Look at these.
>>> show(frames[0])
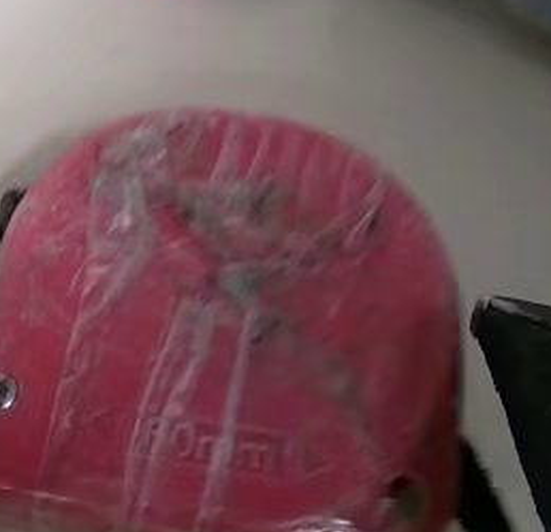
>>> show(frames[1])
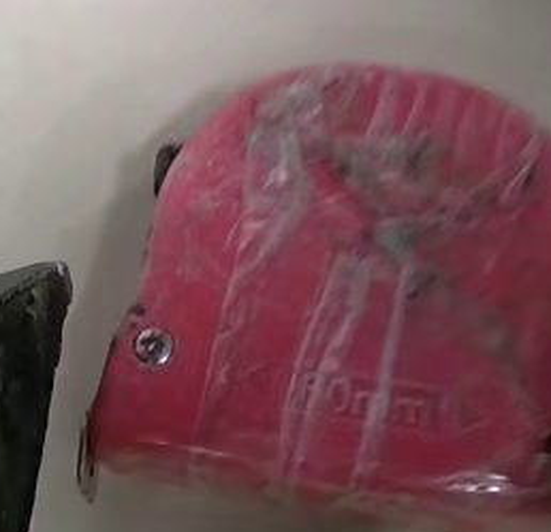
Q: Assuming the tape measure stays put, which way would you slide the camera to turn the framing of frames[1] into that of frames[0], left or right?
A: right
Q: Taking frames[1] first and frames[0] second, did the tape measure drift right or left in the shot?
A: left
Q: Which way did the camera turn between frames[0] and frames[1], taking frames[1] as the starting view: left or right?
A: right
